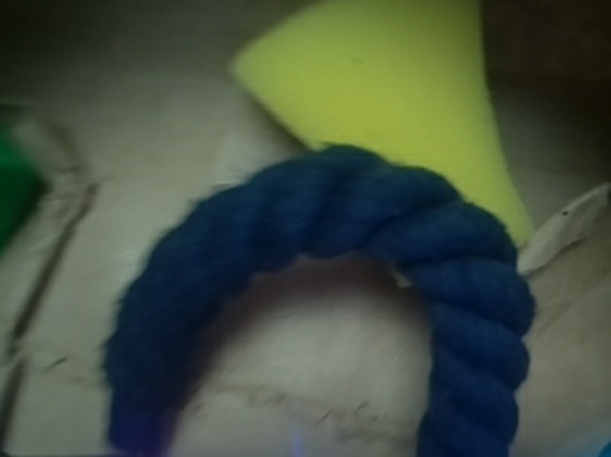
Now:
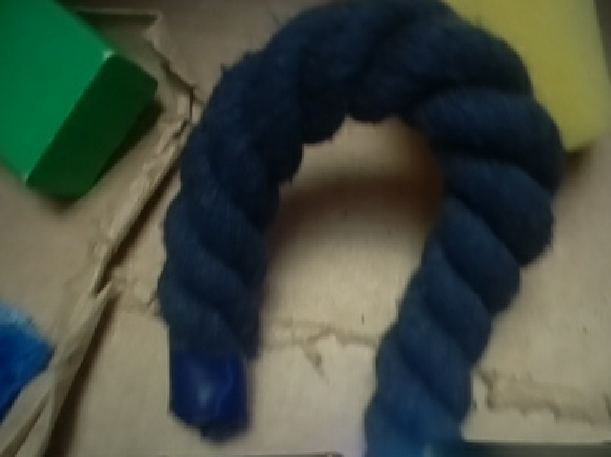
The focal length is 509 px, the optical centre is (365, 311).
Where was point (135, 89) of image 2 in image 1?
[13, 187]
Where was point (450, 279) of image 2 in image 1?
moved
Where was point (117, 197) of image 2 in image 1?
[12, 275]
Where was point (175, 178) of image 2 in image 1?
[61, 256]
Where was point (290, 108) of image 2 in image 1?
moved
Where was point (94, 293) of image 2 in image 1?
[2, 364]
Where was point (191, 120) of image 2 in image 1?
[69, 200]
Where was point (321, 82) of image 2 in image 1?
moved
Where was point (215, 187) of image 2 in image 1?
moved
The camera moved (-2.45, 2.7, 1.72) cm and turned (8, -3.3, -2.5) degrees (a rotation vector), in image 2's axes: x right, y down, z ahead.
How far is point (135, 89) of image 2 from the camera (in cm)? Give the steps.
Match in image 1: (13, 187)
Lens distortion: too large to triangulate
Estimated depth ≈ 9.2 cm
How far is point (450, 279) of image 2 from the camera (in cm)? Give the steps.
Match in image 1: it moved, so can't triangulate
Estimated depth ≈ 7.5 cm
